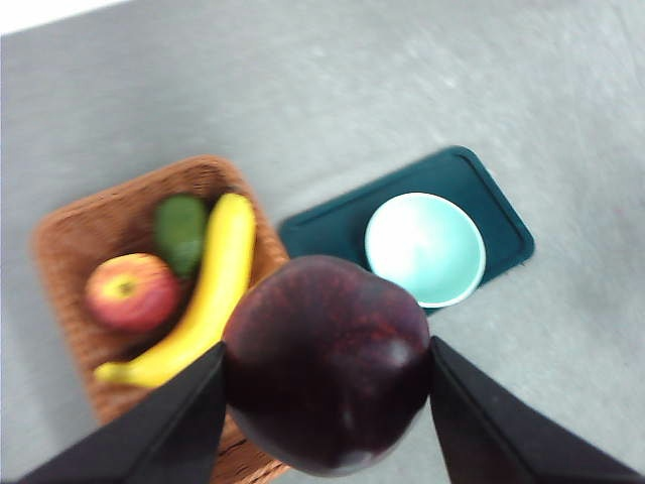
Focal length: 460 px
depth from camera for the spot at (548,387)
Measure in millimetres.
484 mm

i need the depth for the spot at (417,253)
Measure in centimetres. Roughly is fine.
51 cm

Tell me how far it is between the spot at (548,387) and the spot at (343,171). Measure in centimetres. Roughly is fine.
33 cm

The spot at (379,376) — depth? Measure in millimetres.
101 mm

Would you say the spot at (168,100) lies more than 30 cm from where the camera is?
yes

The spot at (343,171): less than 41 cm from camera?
no

